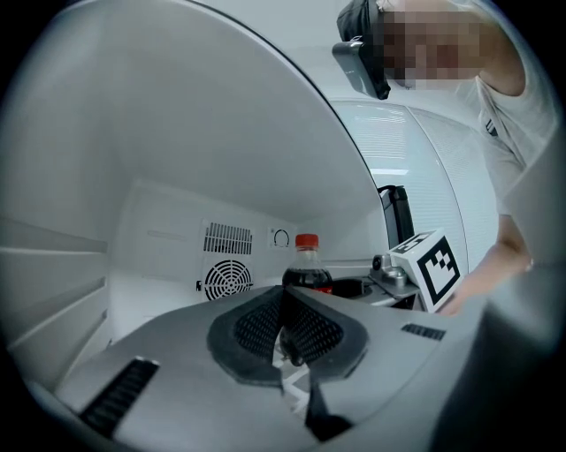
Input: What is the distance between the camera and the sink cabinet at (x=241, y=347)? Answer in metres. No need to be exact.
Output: Sink cabinet not found.
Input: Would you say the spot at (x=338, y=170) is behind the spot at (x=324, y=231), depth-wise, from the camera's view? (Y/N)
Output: N.
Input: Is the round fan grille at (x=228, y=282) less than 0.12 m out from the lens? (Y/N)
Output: N.
